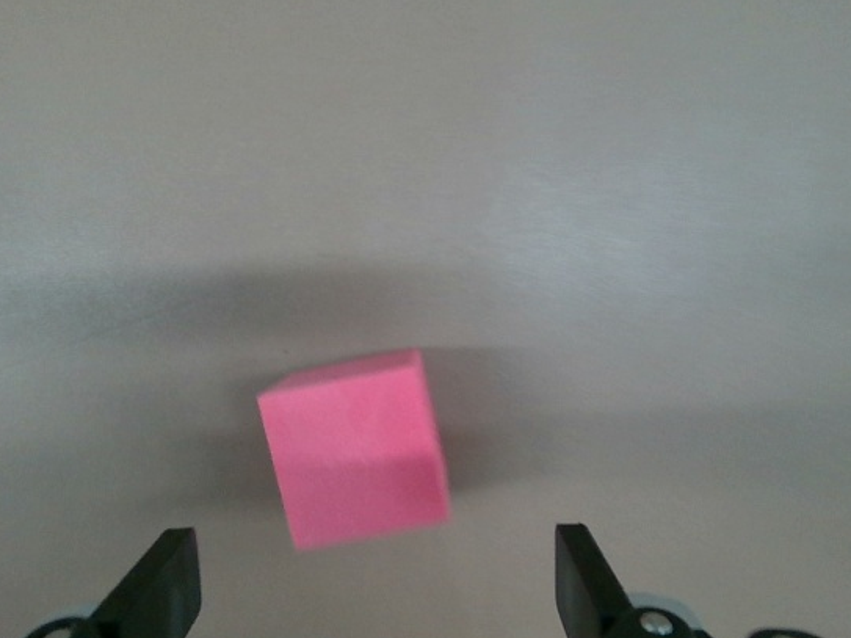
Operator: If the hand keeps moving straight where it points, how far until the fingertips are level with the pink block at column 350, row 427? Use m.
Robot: Approximately 0.054m.
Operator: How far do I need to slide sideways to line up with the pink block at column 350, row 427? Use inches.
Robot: Left: 0.5in.
